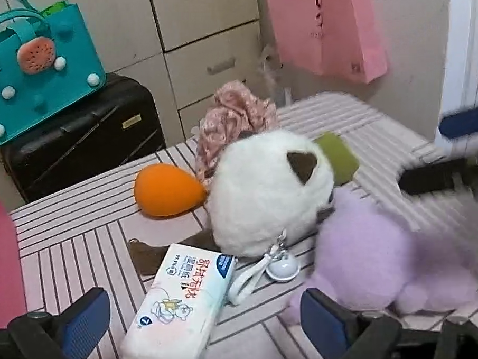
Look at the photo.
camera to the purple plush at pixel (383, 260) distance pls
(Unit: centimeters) Somewhere near 19.6 centimeters.
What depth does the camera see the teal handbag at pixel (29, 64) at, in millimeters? I'd estimate 672 millimeters.
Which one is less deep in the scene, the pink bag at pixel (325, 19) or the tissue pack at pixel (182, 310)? The tissue pack is closer to the camera.
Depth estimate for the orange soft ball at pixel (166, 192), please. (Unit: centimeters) It's roughly 28.6 centimeters from the lens.
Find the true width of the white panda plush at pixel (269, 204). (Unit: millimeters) It measures about 81 millimeters.
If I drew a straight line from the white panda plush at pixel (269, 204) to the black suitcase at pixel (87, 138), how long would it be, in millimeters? 651 millimeters
